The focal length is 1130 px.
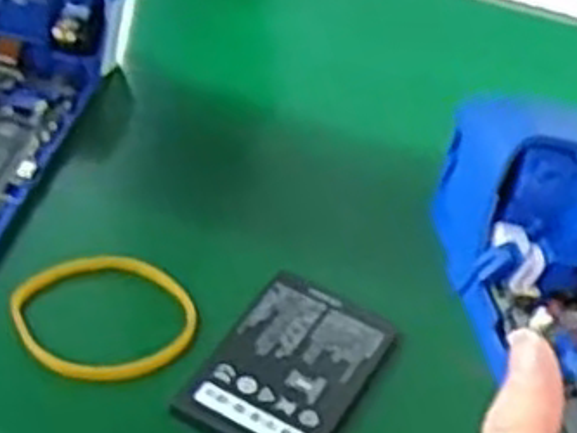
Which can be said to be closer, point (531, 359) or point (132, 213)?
point (531, 359)

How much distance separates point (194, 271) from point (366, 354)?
0.286ft

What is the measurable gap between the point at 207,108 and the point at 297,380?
20.8 cm

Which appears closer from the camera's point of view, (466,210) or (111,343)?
(466,210)

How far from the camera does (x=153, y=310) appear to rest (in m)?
0.469

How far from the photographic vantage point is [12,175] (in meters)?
0.507

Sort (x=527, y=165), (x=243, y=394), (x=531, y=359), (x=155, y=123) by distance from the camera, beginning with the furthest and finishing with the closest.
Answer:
(x=155, y=123), (x=243, y=394), (x=527, y=165), (x=531, y=359)

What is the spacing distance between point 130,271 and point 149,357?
46 millimetres

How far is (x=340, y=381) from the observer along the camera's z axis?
44.8 centimetres

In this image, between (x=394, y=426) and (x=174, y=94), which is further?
(x=174, y=94)

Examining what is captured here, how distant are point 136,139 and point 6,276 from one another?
0.410ft

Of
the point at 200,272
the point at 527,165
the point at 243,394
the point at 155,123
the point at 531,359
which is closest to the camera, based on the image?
the point at 531,359

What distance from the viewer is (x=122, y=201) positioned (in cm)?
53.2

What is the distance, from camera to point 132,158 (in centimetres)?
56.0

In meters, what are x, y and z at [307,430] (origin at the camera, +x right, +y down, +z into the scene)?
(0.007, 0.081, 0.429)

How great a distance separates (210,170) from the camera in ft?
1.837

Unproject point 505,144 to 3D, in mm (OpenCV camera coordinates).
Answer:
(70, -23, 374)

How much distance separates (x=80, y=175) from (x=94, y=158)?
17mm

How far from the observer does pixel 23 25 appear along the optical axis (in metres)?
0.559

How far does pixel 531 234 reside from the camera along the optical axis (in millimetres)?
365

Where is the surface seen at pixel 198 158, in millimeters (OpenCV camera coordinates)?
(-45, -29, 568)

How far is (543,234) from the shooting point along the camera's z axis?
14.38 inches

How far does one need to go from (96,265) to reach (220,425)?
0.097 m
